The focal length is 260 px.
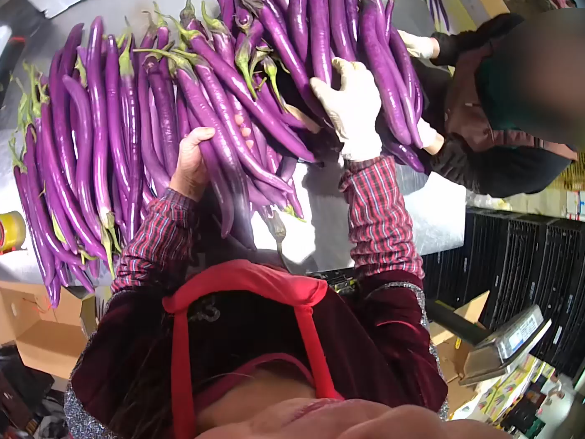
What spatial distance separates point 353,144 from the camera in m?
0.35

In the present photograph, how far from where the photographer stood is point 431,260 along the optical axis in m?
1.57

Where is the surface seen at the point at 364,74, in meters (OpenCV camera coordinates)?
(0.116, -0.225, 0.340)

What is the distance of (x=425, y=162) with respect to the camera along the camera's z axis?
0.64m

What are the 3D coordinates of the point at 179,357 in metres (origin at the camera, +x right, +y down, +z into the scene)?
(-0.098, 0.124, 0.186)

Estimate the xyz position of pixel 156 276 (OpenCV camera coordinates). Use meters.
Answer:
(-0.205, 0.088, 0.341)

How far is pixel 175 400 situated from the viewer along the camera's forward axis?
5.88 inches

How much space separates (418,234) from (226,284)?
606 millimetres

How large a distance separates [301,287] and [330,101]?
26.3cm

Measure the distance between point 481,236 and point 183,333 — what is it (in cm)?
148.0

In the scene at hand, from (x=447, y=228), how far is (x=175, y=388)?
2.652 feet

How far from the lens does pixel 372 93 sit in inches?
13.79

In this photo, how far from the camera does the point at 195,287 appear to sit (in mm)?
270

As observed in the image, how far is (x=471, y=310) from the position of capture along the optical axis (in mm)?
689

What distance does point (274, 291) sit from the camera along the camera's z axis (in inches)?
10.96

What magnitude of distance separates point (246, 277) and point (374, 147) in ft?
0.87

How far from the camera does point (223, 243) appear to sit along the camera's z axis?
22.32 inches
